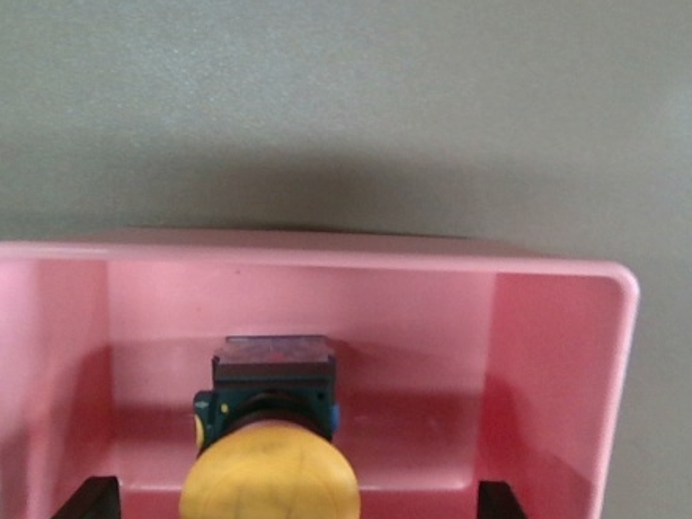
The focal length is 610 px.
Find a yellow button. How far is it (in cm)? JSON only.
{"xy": [269, 499], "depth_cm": 12.3}
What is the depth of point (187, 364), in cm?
20.0
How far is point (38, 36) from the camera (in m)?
0.176
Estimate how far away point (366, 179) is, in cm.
19.4
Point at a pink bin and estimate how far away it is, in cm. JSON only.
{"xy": [482, 355], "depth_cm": 21.0}
